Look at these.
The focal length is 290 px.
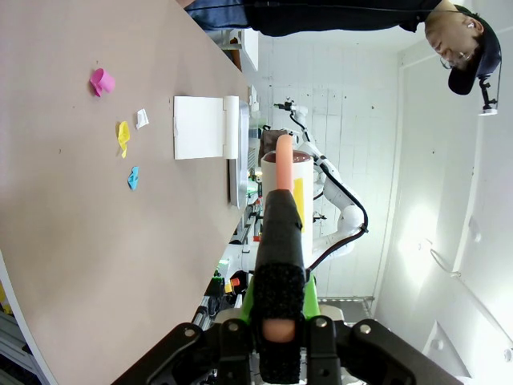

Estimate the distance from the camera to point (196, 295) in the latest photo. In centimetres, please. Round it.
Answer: 59cm
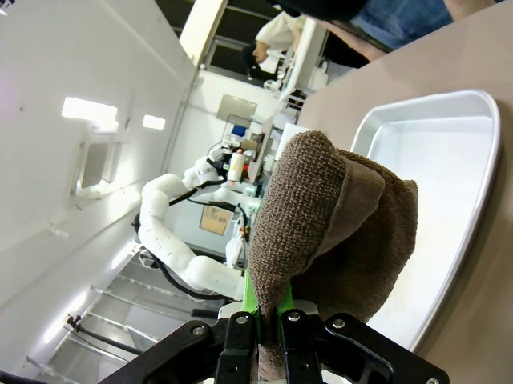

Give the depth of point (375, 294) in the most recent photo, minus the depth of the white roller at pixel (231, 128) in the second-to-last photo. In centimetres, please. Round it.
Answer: -34cm
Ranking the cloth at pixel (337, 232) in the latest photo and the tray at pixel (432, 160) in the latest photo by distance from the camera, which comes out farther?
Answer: the tray
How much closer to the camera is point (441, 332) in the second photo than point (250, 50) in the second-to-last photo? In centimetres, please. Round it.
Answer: 109cm
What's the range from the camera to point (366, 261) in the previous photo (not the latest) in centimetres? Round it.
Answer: 430cm
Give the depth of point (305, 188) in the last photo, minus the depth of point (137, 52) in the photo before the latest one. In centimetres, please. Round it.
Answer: -19cm
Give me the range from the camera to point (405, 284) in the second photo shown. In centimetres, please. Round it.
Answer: 31cm
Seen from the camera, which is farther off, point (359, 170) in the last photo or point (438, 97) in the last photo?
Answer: point (438, 97) in the last photo
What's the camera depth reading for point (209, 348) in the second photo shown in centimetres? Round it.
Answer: 10cm
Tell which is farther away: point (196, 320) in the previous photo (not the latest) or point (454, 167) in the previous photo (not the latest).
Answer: point (454, 167) in the previous photo (not the latest)
